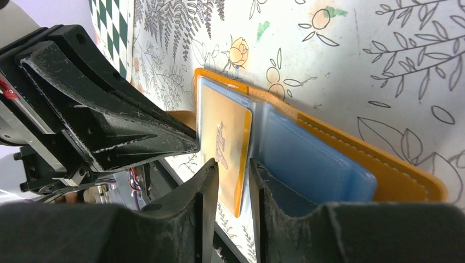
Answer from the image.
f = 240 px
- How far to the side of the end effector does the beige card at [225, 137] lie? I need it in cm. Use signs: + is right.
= -0.6
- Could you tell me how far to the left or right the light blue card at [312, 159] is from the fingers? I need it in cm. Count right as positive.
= +3.4
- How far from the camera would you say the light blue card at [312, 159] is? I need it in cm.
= 10.1
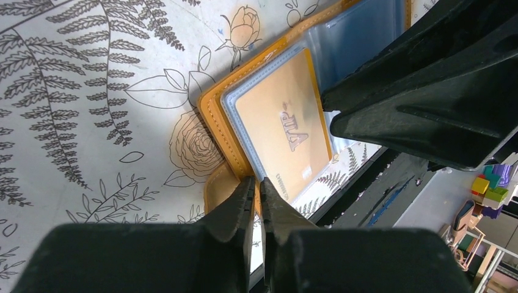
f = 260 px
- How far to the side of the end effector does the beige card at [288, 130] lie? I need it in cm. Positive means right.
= +1.8
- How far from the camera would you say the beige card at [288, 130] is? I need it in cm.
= 15.2
